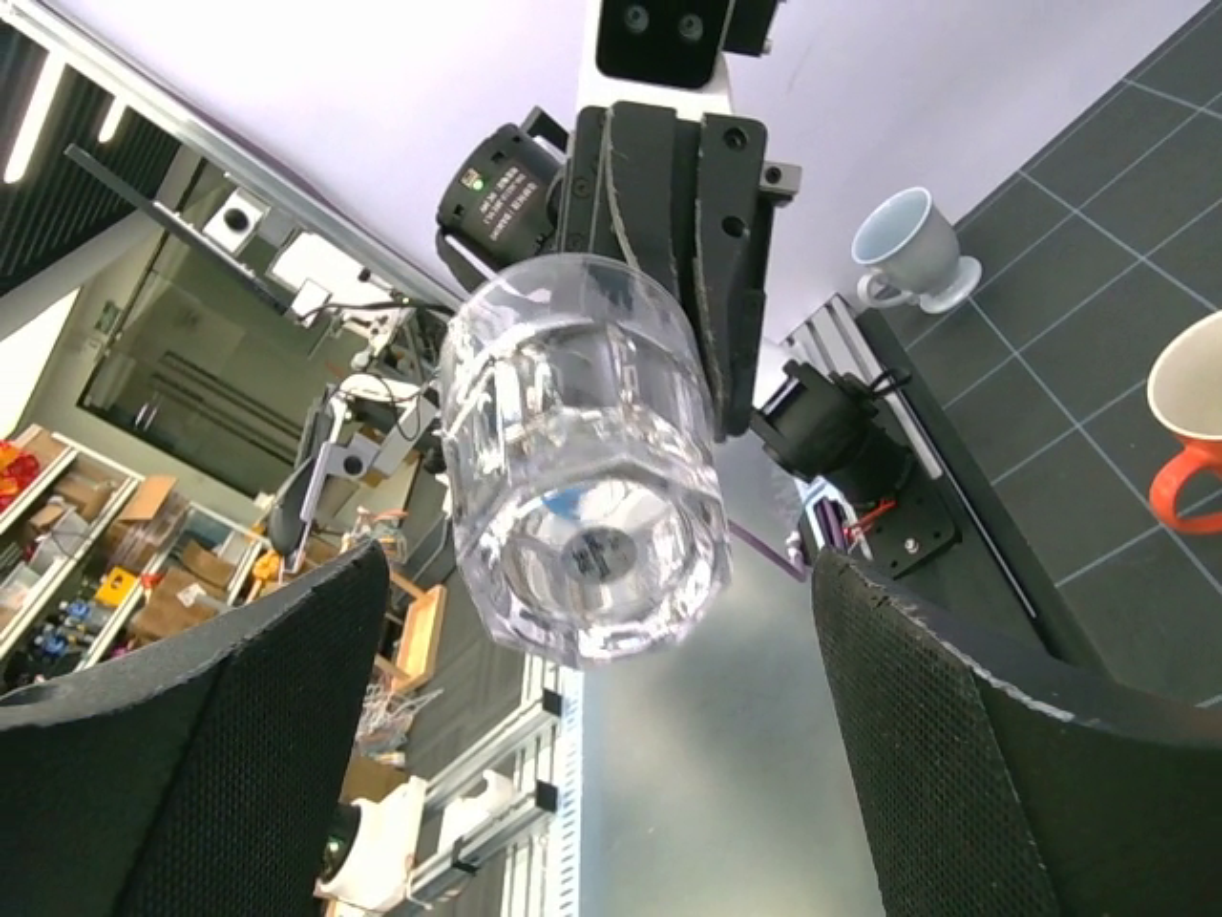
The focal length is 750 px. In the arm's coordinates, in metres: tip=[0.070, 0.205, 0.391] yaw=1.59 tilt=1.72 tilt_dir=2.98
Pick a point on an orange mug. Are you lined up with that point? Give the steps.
Orange mug: pixel (1186, 377)
Where the gripper would land if lowered straight down: (599, 548)
Gap right in the picture: about 0.126 m
Gap up in the picture: about 0.230 m
Picture right, in the arm's axes = (cos(yaw), sin(yaw)) = (cos(1.59), sin(1.59)) = (-0.019, 1.000)
Picture up, in the arm's axes = (-sin(yaw), cos(yaw)) = (-1.000, -0.019)
Move = gap right * picture right + gap up * picture up = 0.126 * (-0.019, 1.000) + 0.230 * (-1.000, -0.019) = (-0.232, 0.122) m
Goal = tip + move = (0.070, 0.205) + (-0.232, 0.122) = (-0.162, 0.327) m
Length of the move = sqrt((-0.232)^2 + 0.122^2) = 0.262 m
Lined up (within 0.02 m)? 0.262 >= 0.02, so no
